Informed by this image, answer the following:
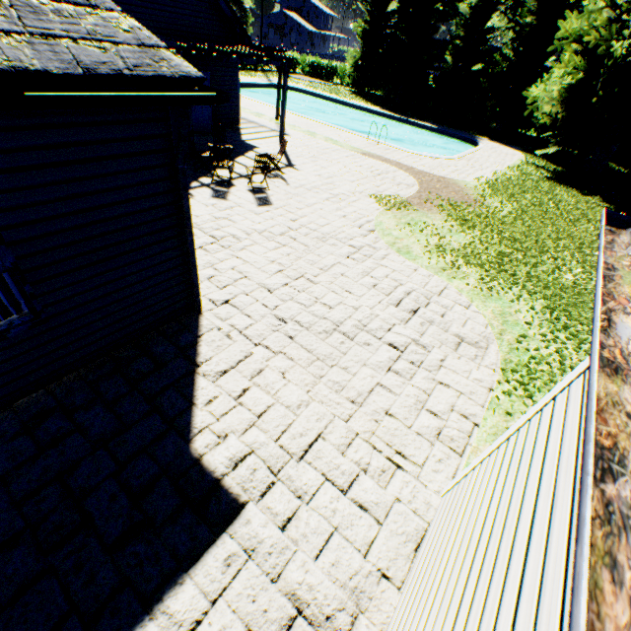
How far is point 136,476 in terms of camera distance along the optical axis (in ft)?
11.8

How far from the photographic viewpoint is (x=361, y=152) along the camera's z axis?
623 inches

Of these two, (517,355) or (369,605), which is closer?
(369,605)

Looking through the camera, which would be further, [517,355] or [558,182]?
[558,182]

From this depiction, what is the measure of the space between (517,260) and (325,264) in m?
5.87

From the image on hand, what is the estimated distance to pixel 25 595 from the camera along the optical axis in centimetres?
278

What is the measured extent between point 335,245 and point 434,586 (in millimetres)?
7077

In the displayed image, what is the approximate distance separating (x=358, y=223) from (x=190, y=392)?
7075 mm

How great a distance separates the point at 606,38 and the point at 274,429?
2427 cm

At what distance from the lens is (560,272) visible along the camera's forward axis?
9.02 metres

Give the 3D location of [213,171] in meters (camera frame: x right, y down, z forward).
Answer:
(-3.54, -5.01, 10.95)

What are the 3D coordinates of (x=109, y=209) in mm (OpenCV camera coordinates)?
(-2440, -1258, 3744)

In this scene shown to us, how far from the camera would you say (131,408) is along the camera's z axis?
4184mm

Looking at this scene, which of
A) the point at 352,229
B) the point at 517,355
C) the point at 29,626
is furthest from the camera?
the point at 352,229

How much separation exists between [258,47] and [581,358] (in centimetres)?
1817

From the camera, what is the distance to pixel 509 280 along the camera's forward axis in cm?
831

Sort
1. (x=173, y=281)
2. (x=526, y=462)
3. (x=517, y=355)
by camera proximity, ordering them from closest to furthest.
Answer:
(x=526, y=462)
(x=173, y=281)
(x=517, y=355)

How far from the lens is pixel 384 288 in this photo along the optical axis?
23.5 feet

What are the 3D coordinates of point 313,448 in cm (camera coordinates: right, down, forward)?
(-3, 175, 416)

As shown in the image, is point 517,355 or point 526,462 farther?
point 517,355

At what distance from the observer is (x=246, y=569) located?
10.3 ft

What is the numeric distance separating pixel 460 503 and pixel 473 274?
21.4 feet

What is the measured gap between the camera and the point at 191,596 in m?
2.93
